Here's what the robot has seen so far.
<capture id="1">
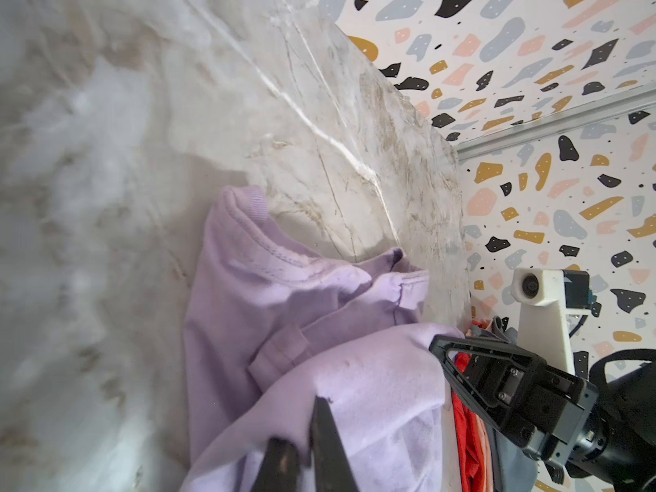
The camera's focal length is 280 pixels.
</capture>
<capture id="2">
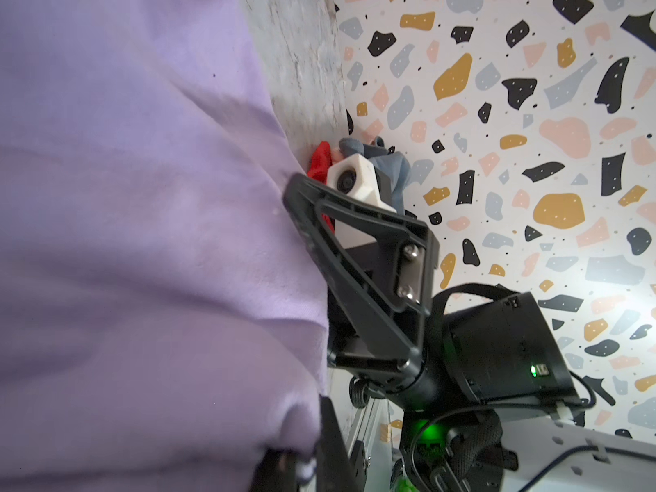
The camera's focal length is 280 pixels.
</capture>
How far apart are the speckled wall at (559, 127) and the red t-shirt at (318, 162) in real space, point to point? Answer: about 37.7 centimeters
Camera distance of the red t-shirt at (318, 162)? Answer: about 29.7 centimeters
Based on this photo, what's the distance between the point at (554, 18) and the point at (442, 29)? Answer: about 13.6 centimeters
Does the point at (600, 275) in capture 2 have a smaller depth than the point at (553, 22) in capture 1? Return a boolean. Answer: false
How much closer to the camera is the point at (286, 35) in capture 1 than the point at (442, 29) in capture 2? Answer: 26.2 centimeters
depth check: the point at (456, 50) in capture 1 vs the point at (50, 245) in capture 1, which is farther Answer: the point at (456, 50) in capture 1
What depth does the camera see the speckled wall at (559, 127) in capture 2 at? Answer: about 43.3 centimeters
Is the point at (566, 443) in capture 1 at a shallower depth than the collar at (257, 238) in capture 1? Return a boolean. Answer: false
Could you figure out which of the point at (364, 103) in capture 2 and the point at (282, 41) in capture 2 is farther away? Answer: the point at (364, 103) in capture 2
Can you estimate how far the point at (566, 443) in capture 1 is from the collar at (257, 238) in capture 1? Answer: about 25.6 centimeters
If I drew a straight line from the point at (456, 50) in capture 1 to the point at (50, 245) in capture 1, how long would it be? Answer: about 40.6 centimeters
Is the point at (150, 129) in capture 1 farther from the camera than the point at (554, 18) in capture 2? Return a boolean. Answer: false
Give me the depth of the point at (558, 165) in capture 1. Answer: about 57.3 centimeters
